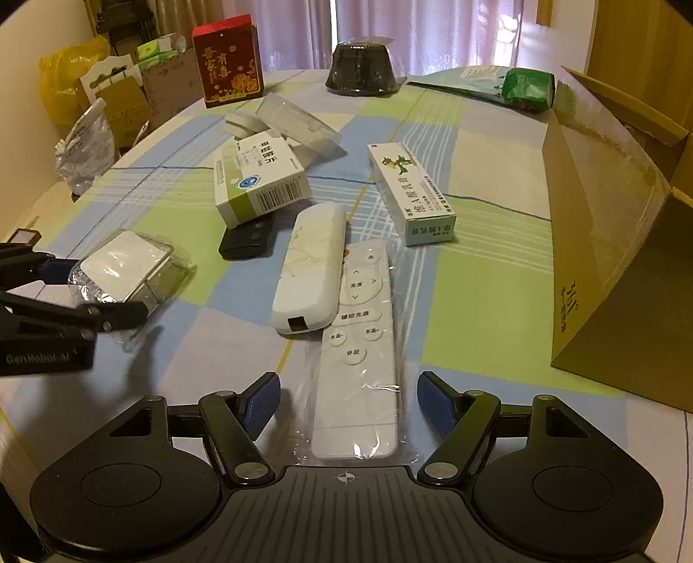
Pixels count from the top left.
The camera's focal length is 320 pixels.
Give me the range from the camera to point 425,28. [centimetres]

Point 425,28 has a depth from the camera of 99.9 cm.

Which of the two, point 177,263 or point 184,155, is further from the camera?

In this photo, of point 177,263 and point 184,155, the more distant one is point 184,155.

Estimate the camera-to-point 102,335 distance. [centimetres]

The estimated depth of point 102,335 from the camera is 19.3 cm.

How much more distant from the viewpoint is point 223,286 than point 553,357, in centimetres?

Measured from the camera, point 223,286 sits behind point 553,357 by 5.1 cm.

